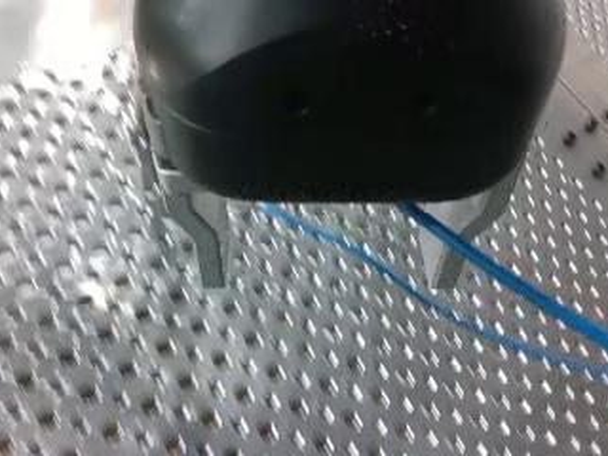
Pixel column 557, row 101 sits 46.1 centimetres from the camera.
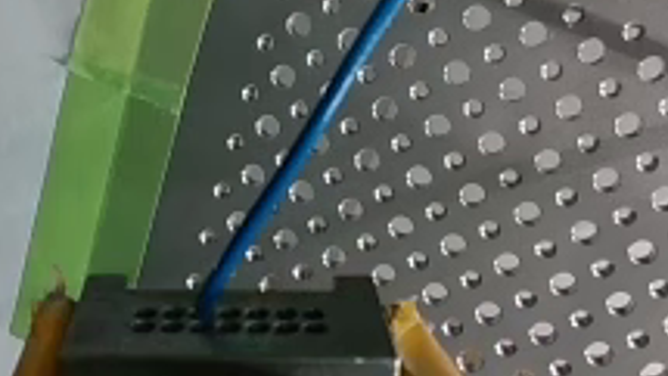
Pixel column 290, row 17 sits 34.8 centimetres from the camera.
